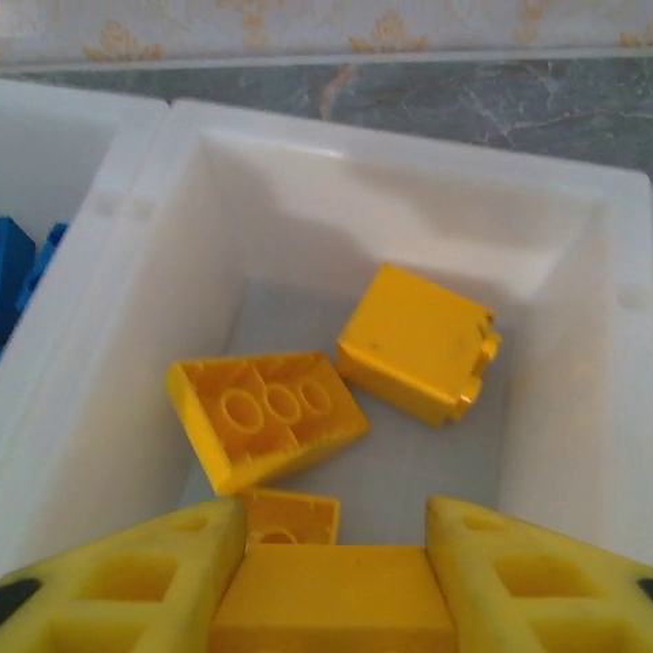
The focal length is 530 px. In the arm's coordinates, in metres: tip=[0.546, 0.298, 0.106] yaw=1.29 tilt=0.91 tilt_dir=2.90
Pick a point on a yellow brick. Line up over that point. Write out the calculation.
Yellow brick: at (337, 600)
Going straight down, the gripper lands at: (350, 548)
Offset right in the image ≈ 0.000 m
Offset up in the image ≈ -0.011 m
Image right, in the arm's axes = (cos(yaw), sin(yaw)) = (cos(1.29), sin(1.29)) = (0.277, 0.961)
Image up, in the arm's axes = (-sin(yaw), cos(yaw)) = (-0.961, 0.277)
Move = offset right × image right + offset up × image up = 0.000 × (0.277, 0.961) + (-0.011) × (-0.961, 0.277) = (0.011, -0.003) m
New position = tip + move = (0.546, 0.298) + (0.011, -0.003) = (0.557, 0.295) m
Distance to move = √(0.011² + (-0.003)²) = 0.011 m
Lined up to begin with (within 0.02 m)? 0.011 < 0.02, so yes
